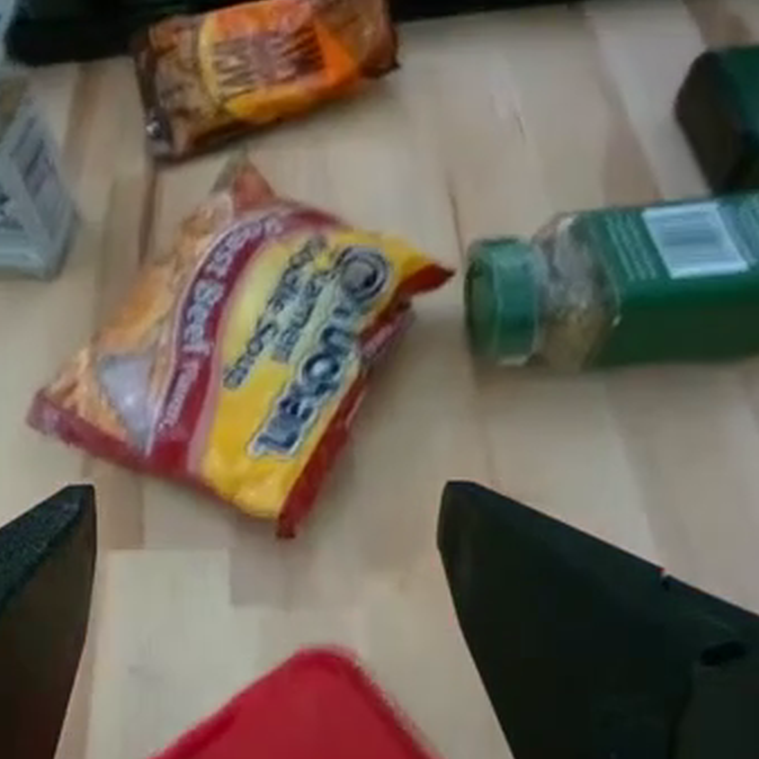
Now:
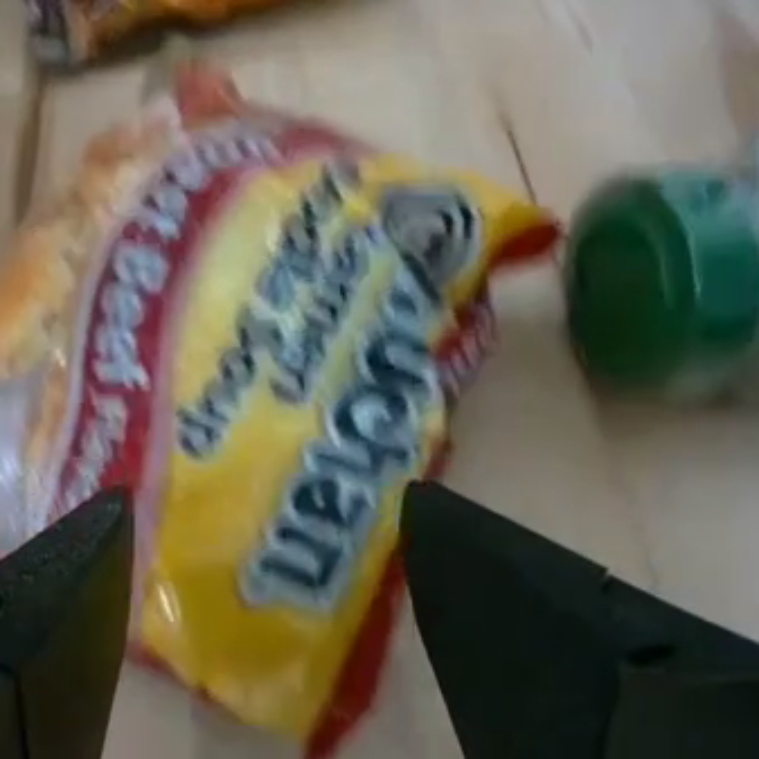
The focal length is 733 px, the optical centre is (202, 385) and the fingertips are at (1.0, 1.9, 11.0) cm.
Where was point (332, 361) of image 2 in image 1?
[302, 341]
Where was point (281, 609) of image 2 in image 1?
[267, 458]
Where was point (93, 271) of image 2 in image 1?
[183, 294]
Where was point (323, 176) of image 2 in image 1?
[305, 245]
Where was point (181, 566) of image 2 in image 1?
[221, 440]
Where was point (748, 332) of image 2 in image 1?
[530, 329]
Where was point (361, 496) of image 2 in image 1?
[310, 407]
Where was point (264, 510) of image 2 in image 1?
[263, 414]
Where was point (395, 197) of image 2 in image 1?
[345, 254]
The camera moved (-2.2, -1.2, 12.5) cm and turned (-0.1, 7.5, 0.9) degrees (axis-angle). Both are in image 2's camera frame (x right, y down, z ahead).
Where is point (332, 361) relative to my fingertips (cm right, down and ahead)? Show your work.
In image 1: (302, 341)
Lens distortion: small
Without the rotation = (302, 341) rotated by (0.1, -7.5, -0.9) degrees = (205, 339)
Parallax in x = 205 − 332 = -127 px
Pixels from centre = 205 − 202 = 3 px
Depth = (focal length × move right − pixels from centre × move ahead) / parallax = (733 × (-2.2) − 3 × 12.5) / (-127) = (-1612.6 − 37.5) / (-127) = -1650.1 / (-127) = 13.0 cm
Right of the camera = (x − centre x) × depth / focal length = (332 − 202) × 13.0 / 733 = 2.3 cm
Down from the camera = (y − centre y) × depth / focal length = (361 − 385) × 13.0 / 733 = -0.4 cm
From the fingertips = (right, down, depth) − fingertips = (2.3, -0.4, 13.0) − (1.0, 1.9, 11.0) = (1.3, -2.3, 2.0) cm
Between the fingers? no
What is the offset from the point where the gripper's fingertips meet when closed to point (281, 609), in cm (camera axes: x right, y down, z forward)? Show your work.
In image 1: (267, 458)
Lens distortion: small
Without the rotation = (267, 458) rotated by (0.1, -7.5, -0.9) degrees = (172, 456)
Parallax in y = 456 − 609 = -153 px
Pixels from centre = 456 − 385 = 71 px
Depth = (focal length × move down − pixels from centre × move ahead) / parallax = (733 × (-1.2) − 71 × 12.5) / (-153) = (-879.6 − 887.5) / (-153) = -1767.1 / (-153) = 11.5 cm
Right of the camera = (x − centre x) × depth / focal length = (281 − 202) × 11.5 / 733 = 1.2 cm
Down from the camera = (y − centre y) × depth / focal length = (609 − 385) × 11.5 / 733 = 3.5 cm
From the fingertips = (right, down, depth) − fingertips = (1.2, 3.5, 11.5) − (1.0, 1.9, 11.0) = (0.2, 1.6, 0.5) cm
Between the fingers? maybe
